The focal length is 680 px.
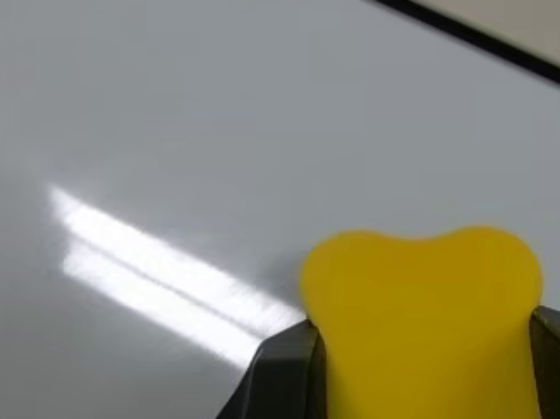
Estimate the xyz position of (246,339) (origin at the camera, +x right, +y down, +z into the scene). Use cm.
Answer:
(-0.5, 2.1, 11.1)

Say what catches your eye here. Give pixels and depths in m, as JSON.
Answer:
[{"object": "eraser", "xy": [428, 382], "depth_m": 0.087}]

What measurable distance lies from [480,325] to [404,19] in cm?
7.1

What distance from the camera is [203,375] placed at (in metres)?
0.11

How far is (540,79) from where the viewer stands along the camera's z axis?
0.13 metres

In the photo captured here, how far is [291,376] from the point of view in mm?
78

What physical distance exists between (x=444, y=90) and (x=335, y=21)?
26mm

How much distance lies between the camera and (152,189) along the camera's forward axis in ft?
0.40

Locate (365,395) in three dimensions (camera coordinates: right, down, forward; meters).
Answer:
(0.011, 0.025, 0.087)

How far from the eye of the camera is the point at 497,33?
13.6 centimetres

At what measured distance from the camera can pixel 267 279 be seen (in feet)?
0.38

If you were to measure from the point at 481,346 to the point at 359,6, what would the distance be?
3.07 inches

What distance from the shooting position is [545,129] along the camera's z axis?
0.12m

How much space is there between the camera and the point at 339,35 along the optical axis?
0.445 feet
